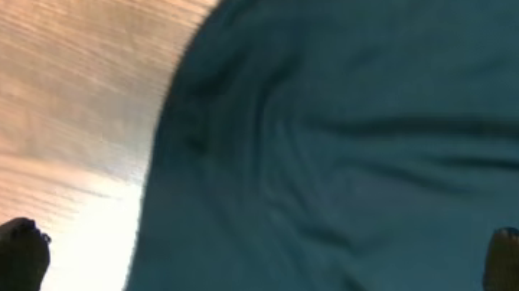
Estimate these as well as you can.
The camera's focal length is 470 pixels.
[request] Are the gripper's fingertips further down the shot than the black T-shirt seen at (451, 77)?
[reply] Yes.
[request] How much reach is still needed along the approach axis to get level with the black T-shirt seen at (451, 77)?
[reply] In the pointing direction, the distance still to close between the jaws and the black T-shirt seen at (451, 77) is 229 mm.
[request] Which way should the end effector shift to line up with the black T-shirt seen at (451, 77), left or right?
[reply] Relative to the gripper, the black T-shirt seen at (451, 77) is on the right.
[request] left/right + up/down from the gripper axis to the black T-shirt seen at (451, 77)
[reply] The alignment correction needed for the black T-shirt seen at (451, 77) in the end effector's frame is 133 mm to the right and 73 mm down.
